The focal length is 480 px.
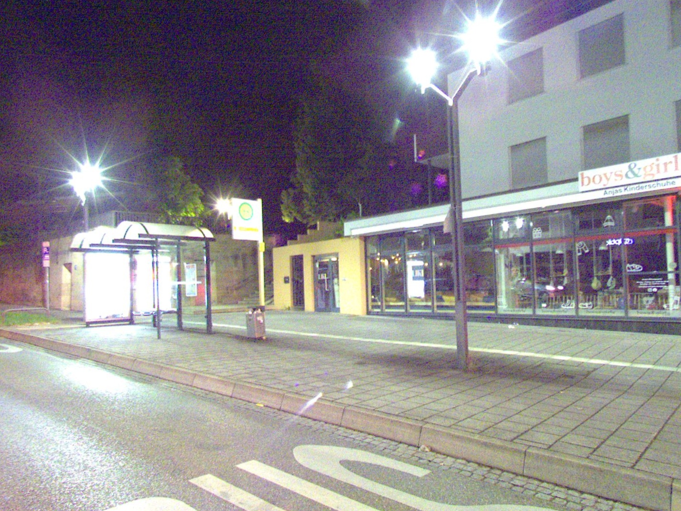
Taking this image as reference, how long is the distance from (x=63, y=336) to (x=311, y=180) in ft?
66.7

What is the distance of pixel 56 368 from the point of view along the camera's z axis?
8564 mm

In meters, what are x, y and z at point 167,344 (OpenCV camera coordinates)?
(-3.78, 1.88, 10.53)

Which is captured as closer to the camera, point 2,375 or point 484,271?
point 2,375

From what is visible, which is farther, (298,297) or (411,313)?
(298,297)

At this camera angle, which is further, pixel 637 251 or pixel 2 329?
pixel 637 251

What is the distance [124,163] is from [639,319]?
44.6 metres

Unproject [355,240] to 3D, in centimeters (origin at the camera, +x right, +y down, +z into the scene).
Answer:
(55, -51, 1704)

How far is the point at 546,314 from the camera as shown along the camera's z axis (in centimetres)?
1208

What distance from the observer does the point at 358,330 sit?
1271cm

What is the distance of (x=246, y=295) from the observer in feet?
80.8

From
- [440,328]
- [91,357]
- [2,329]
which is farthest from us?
[2,329]

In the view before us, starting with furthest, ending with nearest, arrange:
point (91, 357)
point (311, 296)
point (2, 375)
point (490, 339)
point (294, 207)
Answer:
point (294, 207) > point (311, 296) > point (490, 339) > point (91, 357) > point (2, 375)

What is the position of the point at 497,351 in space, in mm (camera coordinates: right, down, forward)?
(2899, 1717, 8745)

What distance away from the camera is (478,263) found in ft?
64.6

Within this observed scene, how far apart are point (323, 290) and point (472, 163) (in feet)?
24.5

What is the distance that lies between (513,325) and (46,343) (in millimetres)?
11468

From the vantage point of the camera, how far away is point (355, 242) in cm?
1705

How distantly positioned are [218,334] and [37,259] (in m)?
18.3

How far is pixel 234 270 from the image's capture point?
24.4 metres

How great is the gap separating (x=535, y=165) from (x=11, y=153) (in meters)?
57.0

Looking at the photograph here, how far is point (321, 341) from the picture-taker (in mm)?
10789

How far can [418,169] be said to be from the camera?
91.7 ft
